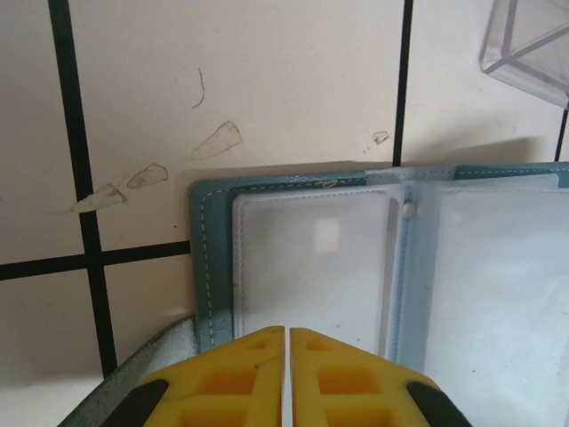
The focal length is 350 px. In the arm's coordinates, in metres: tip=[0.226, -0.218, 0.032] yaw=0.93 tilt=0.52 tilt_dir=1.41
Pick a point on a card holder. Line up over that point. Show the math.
Card holder: at (312, 259)
Where the gripper would land: (261, 313)
Offset right in the image ≈ 0.018 m
Offset up in the image ≈ 0.016 m
Image right, in the arm's axes = (cos(yaw), sin(yaw)) = (cos(0.93), sin(0.93)) = (0.598, 0.802)
Image up, in the arm's axes = (-sin(yaw), cos(yaw)) = (-0.802, 0.598)
Move = offset right * image right + offset up * image up = 0.018 * (0.598, 0.802) + 0.016 * (-0.802, 0.598) = (-0.002, 0.024) m
Target = tip + move = (0.226, -0.218) + (-0.002, 0.024) = (0.224, -0.194) m
Distance to move = sqrt((-0.002)^2 + 0.024^2) = 0.024 m
Lined up before the move (within 0.02 m)? 0.024 >= 0.02, so no
